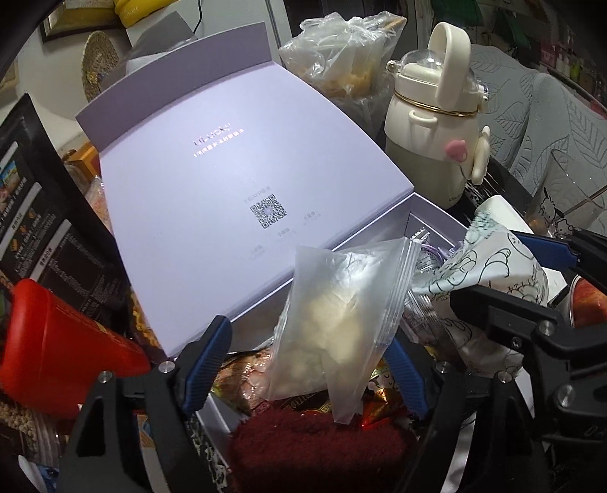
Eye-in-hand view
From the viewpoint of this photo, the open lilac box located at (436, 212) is 16.1 cm away.
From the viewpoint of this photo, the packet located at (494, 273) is 6.9 cm away.
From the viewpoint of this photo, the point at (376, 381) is 11.6 cm away.
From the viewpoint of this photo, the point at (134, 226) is 14.2 cm away.
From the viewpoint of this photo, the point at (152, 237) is 14.1 cm away.
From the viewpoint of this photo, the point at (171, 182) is 15.4 cm away.
